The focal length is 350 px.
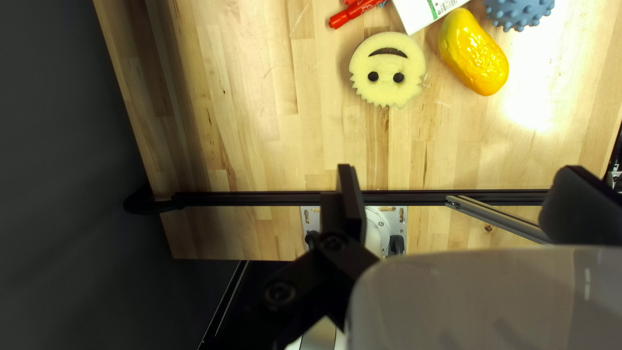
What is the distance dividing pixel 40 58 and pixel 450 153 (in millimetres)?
607

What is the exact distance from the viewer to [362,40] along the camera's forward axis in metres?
0.49

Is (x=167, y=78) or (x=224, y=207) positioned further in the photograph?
(x=224, y=207)

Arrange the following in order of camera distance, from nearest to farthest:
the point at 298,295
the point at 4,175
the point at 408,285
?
the point at 408,285, the point at 298,295, the point at 4,175

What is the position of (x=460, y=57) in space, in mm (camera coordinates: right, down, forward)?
(192, -156, 441)

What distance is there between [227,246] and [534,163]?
560 mm

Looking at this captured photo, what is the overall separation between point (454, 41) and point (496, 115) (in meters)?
0.14

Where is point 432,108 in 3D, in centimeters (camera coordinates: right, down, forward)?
(18.3, -10.6, 51.8)

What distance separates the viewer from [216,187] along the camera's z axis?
24.93 inches

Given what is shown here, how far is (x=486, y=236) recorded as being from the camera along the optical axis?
59.9cm

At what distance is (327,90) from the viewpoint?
528 millimetres

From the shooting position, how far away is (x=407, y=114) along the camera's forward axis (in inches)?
20.73

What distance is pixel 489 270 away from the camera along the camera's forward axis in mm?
74

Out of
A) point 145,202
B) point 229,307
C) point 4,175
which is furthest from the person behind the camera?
point 229,307

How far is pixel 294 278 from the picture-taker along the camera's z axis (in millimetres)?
98

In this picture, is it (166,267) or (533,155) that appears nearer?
(533,155)

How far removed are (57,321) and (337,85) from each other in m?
0.53

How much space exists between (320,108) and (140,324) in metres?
0.53

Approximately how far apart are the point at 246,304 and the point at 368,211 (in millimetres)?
604

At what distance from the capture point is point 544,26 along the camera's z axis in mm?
453

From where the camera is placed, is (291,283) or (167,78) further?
(167,78)

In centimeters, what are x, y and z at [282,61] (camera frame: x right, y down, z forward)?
(-4.3, -17.7, 51.8)

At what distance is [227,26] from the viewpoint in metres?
0.51
